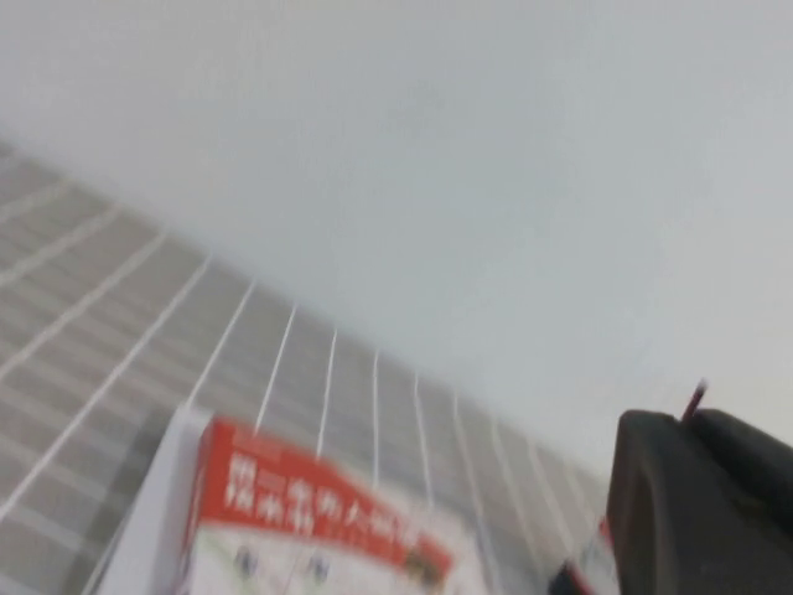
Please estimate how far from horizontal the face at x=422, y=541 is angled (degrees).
1
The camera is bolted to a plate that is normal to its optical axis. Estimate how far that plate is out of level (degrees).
76
